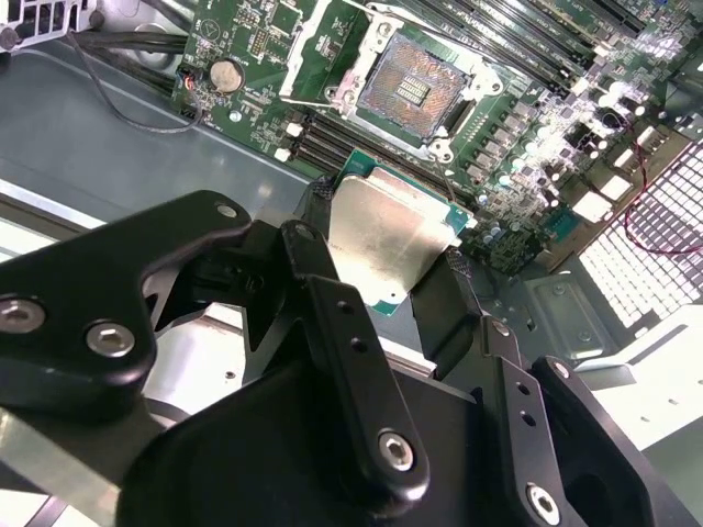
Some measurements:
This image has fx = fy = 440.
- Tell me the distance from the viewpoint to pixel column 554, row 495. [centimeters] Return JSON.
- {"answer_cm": 7.0}
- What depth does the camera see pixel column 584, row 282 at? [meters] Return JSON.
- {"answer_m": 0.303}
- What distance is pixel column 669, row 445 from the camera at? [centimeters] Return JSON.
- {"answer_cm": 55.2}
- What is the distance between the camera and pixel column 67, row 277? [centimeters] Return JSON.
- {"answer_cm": 7.0}
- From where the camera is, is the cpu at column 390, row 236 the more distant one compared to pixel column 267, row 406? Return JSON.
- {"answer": true}
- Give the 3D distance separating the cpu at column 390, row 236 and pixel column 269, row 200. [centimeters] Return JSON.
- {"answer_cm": 15.1}
